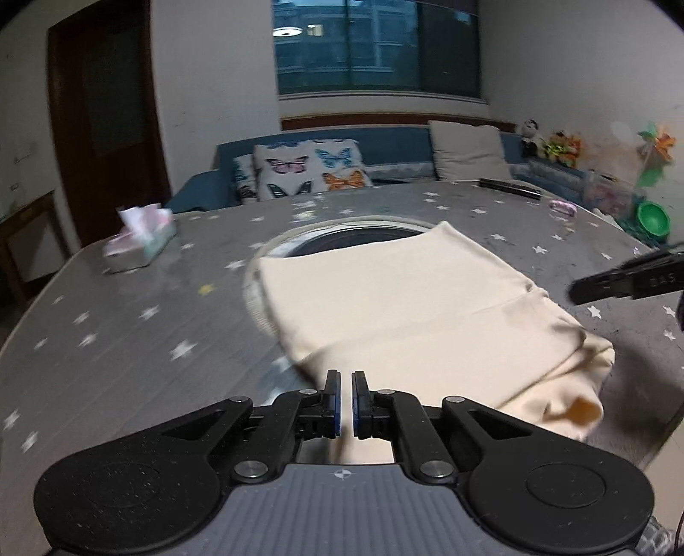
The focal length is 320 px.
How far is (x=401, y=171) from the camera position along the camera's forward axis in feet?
6.299

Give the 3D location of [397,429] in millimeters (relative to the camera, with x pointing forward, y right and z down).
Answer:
(85, 15, 37)

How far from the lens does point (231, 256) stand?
1.409 ft

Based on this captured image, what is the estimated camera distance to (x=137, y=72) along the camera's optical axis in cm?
141.1

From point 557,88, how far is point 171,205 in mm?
2745

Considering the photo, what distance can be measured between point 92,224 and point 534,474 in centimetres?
268.0

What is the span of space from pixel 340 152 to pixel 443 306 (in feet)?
5.124

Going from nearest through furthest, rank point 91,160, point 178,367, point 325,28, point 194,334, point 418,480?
point 418,480 < point 178,367 < point 194,334 < point 91,160 < point 325,28

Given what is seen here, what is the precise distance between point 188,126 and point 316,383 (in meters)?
2.044

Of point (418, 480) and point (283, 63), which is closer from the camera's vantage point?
point (418, 480)

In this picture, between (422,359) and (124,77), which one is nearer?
(422,359)

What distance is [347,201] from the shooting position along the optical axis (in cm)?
60.0

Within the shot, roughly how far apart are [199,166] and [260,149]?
19.92 inches

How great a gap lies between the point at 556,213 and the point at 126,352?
779 millimetres

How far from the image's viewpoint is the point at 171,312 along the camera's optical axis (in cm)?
32.1

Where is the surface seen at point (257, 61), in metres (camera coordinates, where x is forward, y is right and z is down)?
(1.516, -0.538, -1.485)

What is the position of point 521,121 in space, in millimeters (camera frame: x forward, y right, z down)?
(2158, 1566, -1580)

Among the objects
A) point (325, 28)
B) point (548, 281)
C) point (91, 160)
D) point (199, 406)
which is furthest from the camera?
point (325, 28)

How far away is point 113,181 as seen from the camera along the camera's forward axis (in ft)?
5.714

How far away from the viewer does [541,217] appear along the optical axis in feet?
1.721

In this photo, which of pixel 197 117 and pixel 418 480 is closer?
pixel 418 480

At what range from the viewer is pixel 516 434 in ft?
0.241

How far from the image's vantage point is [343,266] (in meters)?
0.380
